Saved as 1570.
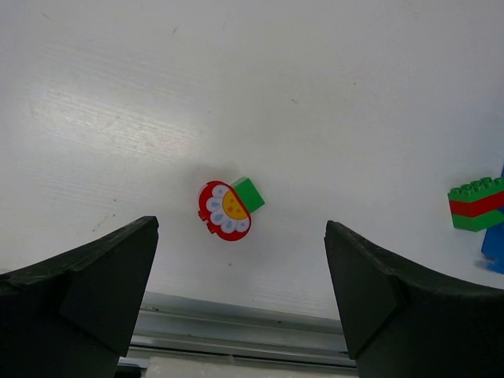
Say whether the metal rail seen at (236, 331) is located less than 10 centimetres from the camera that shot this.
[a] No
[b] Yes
a
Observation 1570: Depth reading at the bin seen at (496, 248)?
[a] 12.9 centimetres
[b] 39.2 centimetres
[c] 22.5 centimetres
b
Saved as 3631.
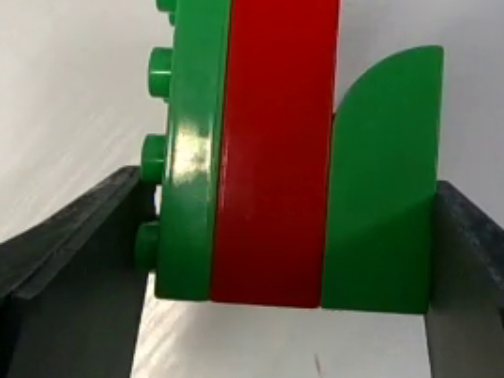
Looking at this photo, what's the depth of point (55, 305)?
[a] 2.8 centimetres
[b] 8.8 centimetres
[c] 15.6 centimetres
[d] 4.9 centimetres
b
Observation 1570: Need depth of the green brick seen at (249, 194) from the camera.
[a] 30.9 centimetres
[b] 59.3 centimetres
a
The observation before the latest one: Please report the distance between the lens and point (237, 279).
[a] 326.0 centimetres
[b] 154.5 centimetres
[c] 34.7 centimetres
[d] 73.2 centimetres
c
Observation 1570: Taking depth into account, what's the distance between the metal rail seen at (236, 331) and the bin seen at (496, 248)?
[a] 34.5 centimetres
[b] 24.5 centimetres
a
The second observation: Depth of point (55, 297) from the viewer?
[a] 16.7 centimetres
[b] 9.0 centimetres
b
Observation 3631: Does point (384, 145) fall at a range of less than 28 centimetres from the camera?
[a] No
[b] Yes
b
